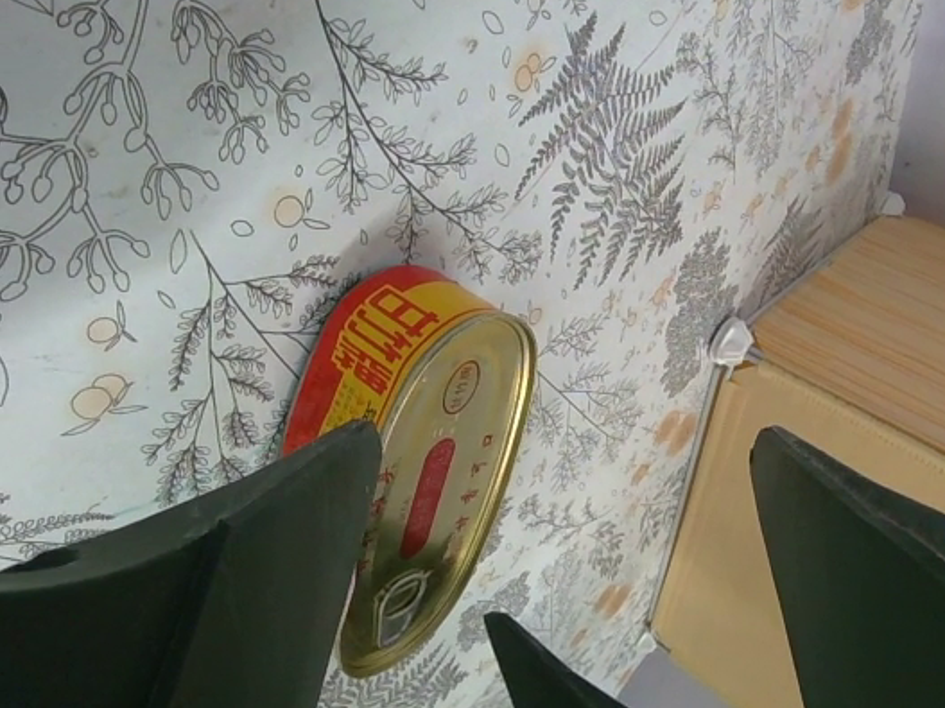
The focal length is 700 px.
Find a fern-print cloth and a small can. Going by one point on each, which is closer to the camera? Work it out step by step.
Fern-print cloth: pixel (615, 119), depth: about 28.5 cm
Small can: pixel (416, 359), depth: about 19.6 cm
Depths: 19.6 < 28.5
Answer: small can
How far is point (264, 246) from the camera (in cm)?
19.0
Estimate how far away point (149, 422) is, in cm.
18.8
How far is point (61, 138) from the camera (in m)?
0.143
